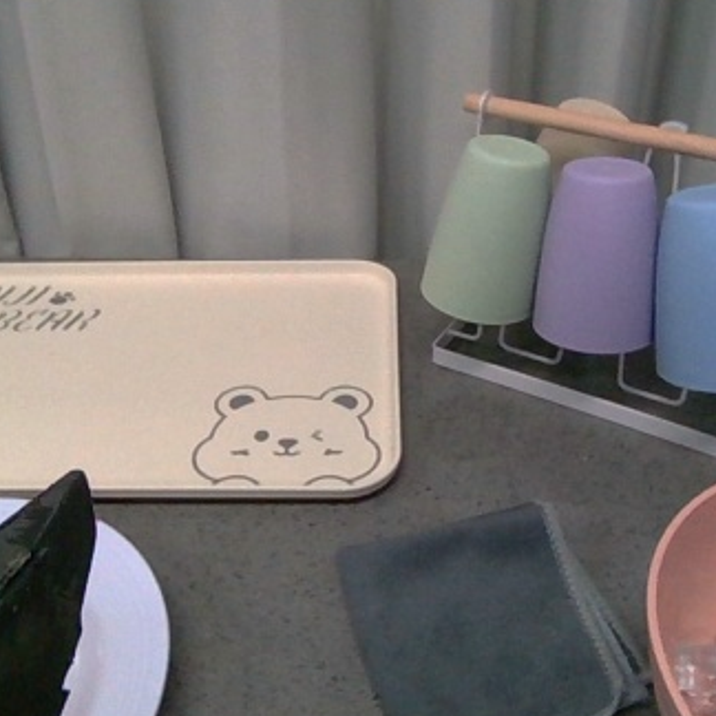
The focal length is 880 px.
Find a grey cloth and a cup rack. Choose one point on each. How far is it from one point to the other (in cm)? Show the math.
Grey cloth: pixel (493, 650), depth ~ 41.7 cm
Cup rack: pixel (617, 390), depth ~ 59.3 cm
Offset across the image ~ 15.1 cm
Depth offset = 59.3 - 41.7 = 17.6 cm
Total distance = sqrt(offset across the image**2 + depth offset**2) = sqrt(15.1**2 + 17.6**2) = 23.2 cm
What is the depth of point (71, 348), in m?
0.66
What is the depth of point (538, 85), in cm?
73.1
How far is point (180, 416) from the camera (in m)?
0.59
